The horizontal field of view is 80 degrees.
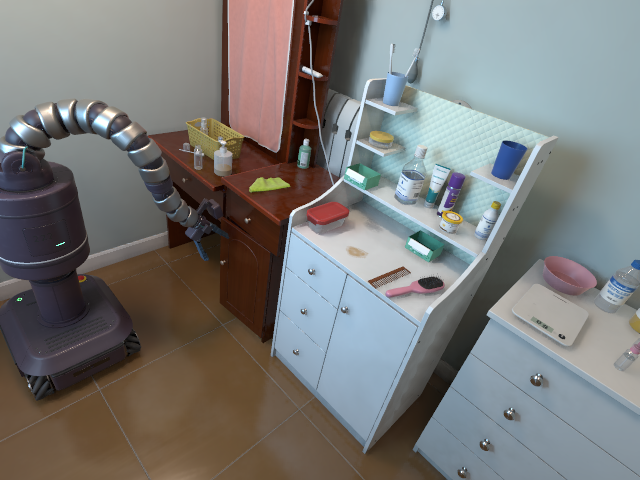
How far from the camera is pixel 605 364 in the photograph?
1.025 metres

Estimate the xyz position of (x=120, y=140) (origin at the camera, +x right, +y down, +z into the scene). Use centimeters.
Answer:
(-63.1, -31.5, 121.1)

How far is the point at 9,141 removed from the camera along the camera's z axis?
3.877 ft

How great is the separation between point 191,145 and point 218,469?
4.873 feet

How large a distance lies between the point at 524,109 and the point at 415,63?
45.2cm

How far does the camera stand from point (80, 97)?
1.707 m

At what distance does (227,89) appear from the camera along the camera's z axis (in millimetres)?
2117

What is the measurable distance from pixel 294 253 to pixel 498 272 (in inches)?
33.09

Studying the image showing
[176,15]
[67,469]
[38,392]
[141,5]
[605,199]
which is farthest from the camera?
[176,15]

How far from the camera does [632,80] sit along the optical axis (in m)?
1.103

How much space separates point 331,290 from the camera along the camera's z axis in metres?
1.398

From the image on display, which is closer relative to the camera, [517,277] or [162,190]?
[162,190]

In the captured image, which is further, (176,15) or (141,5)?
(176,15)

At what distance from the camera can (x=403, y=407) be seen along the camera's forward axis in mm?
1668

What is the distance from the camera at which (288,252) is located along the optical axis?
4.970ft

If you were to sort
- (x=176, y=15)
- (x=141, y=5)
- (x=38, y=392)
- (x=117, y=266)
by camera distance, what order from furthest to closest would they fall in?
(x=117, y=266)
(x=176, y=15)
(x=141, y=5)
(x=38, y=392)

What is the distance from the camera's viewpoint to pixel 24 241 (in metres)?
1.290

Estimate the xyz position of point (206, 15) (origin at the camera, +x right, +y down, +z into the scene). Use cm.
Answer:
(-56.6, -112.0, 191.0)

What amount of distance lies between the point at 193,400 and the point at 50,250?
0.824 m

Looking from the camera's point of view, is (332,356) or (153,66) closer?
(332,356)

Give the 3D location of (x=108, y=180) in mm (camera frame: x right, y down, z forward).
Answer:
(-1097, -309, 1985)

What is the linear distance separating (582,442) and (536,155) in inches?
31.74

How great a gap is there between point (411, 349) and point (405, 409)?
2.281 feet
